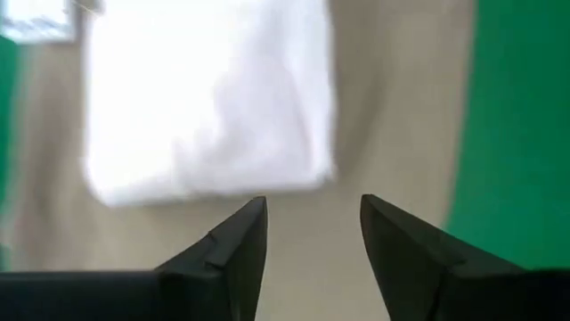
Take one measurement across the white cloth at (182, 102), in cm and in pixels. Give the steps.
Actual span ≈ 15.3 cm
Edges: (86, 102), (334, 102)
Span in pixels = 334 − 86 = 248 px
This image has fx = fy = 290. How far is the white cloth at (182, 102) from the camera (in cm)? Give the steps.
Distance = focal length × actual span ÷ span in pixels = 290 × 15.3 ÷ 248 = 17.9 cm
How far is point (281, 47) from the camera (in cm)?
16.2
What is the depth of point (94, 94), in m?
0.18
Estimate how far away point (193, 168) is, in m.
0.17
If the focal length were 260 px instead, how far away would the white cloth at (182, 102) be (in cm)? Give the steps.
Distance = focal length × actual span ÷ span in pixels = 260 × 15.3 ÷ 248 = 16.0 cm
